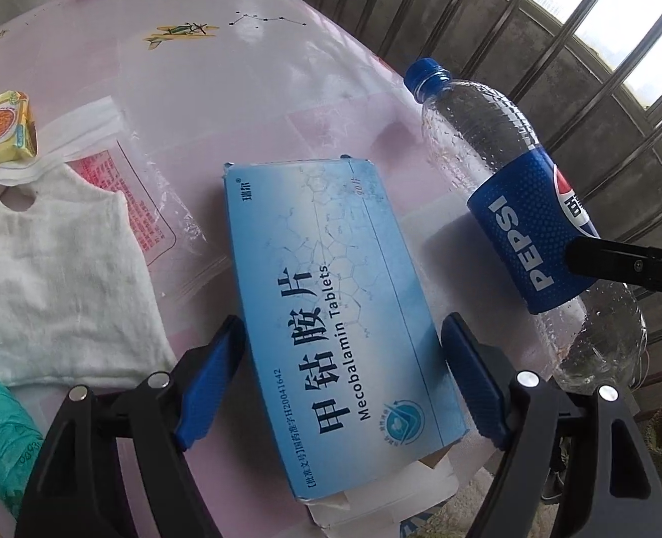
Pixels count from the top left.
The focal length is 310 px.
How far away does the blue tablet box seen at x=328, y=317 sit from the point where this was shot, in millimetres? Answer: ~107 mm
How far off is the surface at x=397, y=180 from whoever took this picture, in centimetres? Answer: ~18.4 cm
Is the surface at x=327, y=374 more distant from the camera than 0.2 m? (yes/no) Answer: no
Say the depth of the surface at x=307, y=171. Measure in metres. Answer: ~0.127 m
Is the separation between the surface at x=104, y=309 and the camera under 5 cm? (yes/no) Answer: no
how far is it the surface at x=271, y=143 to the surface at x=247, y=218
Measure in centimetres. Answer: ~8.0 cm
